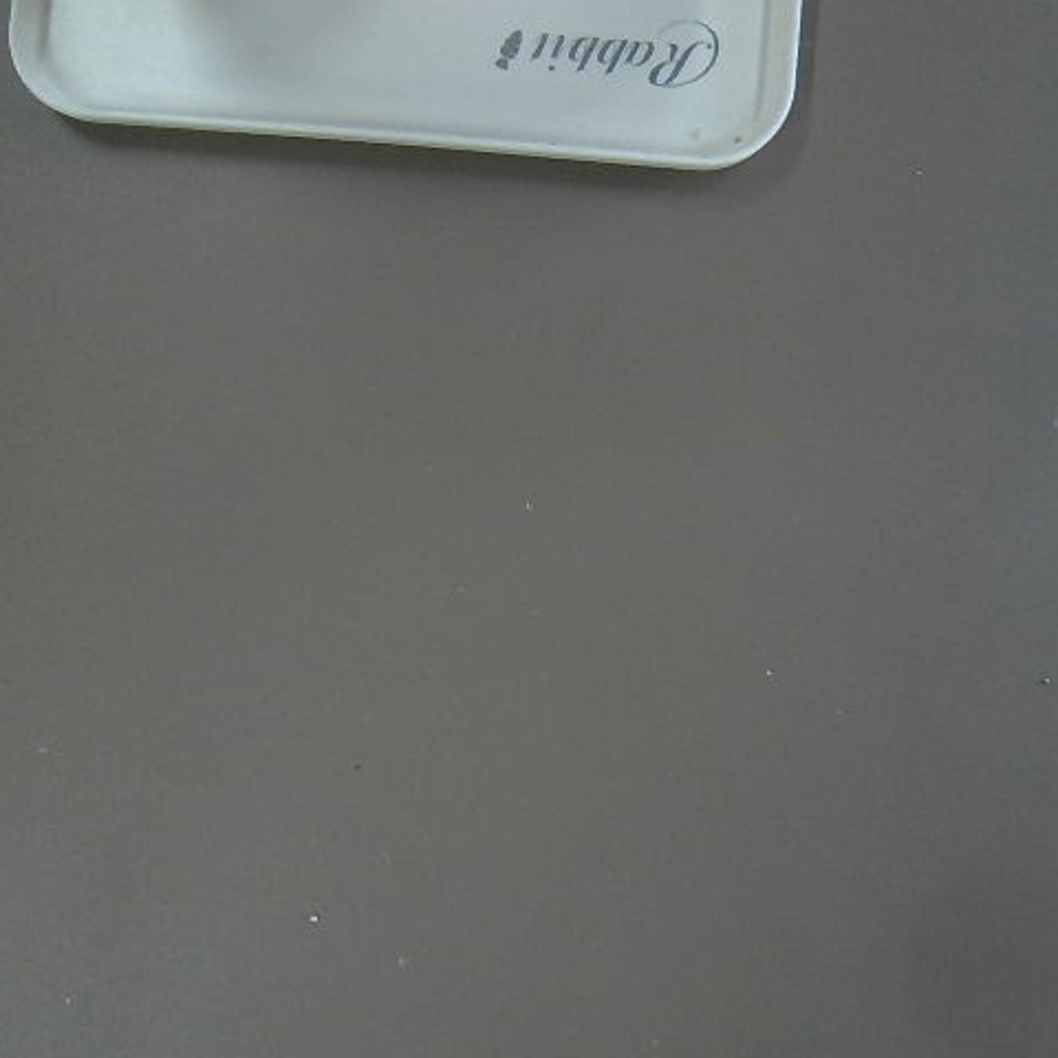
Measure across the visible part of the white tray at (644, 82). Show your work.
Real span ≈ 30.3 cm
Opposite edges: (27, 83), (792, 83)
Span in the image = 792 - 27 = 765 px
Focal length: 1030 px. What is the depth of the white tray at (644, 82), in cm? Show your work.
Distance = focal length · real span / span in the image = 1030 · 30.3 / 765 = 40.8 cm
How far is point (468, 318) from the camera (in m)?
0.409
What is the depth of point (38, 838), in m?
0.404
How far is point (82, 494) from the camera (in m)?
0.408
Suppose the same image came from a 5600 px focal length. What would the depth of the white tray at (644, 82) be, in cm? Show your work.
Distance = focal length · real span / span in the image = 5600 · 30.3 / 765 = 221.8 cm
